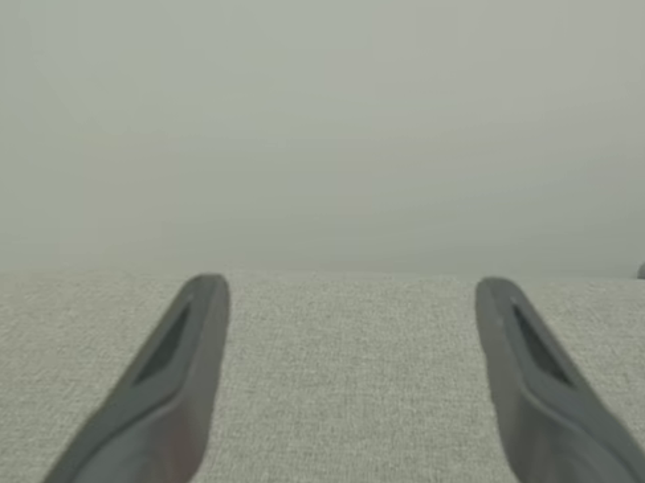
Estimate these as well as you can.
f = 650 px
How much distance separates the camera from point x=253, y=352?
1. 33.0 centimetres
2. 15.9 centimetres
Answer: 1. 33.0 centimetres
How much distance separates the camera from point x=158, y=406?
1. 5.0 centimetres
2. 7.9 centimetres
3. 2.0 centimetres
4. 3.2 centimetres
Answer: 2. 7.9 centimetres
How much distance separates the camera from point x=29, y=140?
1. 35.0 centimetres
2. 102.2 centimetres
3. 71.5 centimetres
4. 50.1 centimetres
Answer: 3. 71.5 centimetres
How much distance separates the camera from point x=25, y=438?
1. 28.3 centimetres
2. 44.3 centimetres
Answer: 1. 28.3 centimetres
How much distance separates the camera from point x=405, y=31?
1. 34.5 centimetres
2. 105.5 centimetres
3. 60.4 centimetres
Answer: 3. 60.4 centimetres
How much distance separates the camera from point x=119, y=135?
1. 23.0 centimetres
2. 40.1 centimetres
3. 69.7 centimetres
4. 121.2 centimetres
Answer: 3. 69.7 centimetres
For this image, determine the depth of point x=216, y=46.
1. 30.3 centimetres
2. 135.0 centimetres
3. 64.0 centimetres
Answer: 3. 64.0 centimetres
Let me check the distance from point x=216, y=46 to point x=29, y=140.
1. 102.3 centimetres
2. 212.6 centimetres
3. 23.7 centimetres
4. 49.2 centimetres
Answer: 3. 23.7 centimetres
